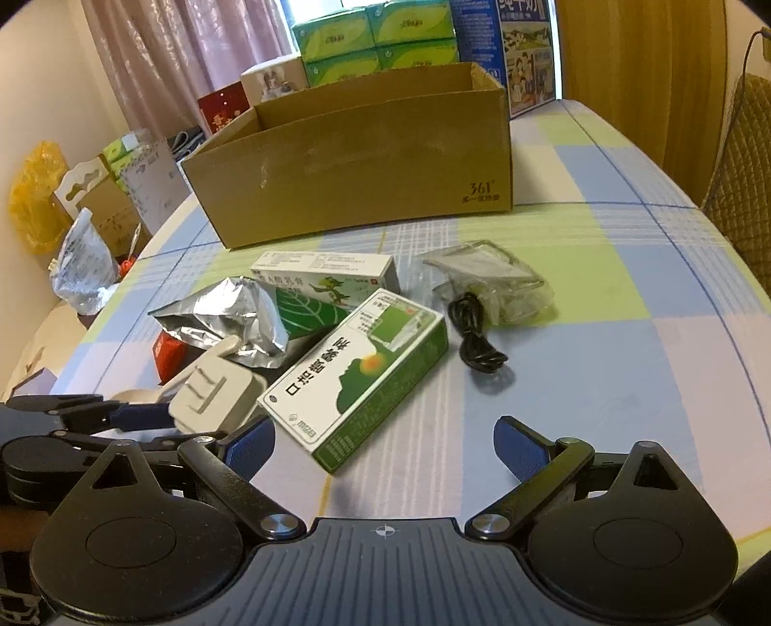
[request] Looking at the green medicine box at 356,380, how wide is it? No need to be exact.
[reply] Roughly 6 centimeters.
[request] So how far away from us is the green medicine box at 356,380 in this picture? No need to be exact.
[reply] Roughly 20 centimeters.
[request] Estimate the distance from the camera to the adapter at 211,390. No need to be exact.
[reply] Roughly 21 centimeters.
